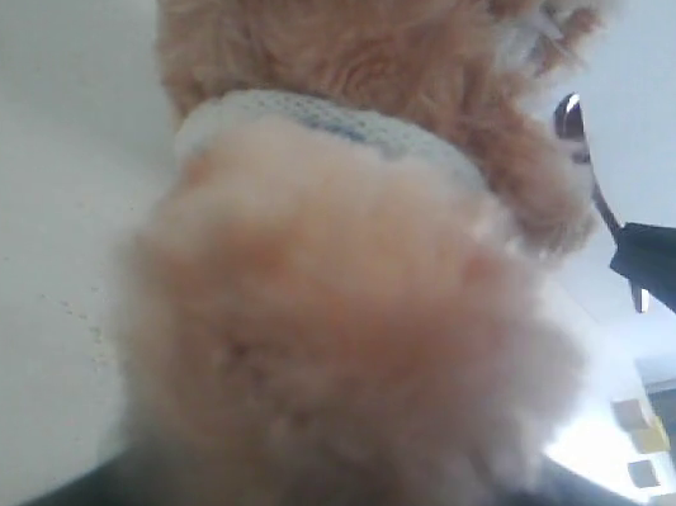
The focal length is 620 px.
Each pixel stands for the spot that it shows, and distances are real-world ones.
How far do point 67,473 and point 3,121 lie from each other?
0.499 ft

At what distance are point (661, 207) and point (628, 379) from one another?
783mm

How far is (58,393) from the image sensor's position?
0.252 metres

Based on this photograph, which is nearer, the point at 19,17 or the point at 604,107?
the point at 19,17

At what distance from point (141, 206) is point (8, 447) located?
0.139 meters

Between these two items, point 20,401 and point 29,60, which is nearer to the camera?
point 20,401

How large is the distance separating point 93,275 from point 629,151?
922 millimetres

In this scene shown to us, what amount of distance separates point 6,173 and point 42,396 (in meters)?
0.096

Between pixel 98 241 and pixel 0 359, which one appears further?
pixel 98 241

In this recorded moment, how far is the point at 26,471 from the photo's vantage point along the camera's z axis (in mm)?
231

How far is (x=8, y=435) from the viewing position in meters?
0.229

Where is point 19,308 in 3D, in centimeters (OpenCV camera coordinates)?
(-12.7, 2.2, 24.9)

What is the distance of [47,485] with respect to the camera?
0.236 m

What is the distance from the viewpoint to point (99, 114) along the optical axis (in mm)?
326

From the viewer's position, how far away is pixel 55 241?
0.274 m

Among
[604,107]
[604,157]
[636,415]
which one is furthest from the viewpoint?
[636,415]

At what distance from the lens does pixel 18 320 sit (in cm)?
24.7

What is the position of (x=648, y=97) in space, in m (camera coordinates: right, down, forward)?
(0.434, -0.219, 0.883)

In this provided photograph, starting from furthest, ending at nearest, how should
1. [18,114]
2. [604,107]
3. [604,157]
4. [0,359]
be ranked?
[604,157], [604,107], [18,114], [0,359]

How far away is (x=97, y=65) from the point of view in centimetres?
33.7

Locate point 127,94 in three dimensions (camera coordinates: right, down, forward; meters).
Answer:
(-0.120, -0.090, 0.351)

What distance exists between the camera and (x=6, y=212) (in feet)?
0.849

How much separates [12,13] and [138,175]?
0.319ft
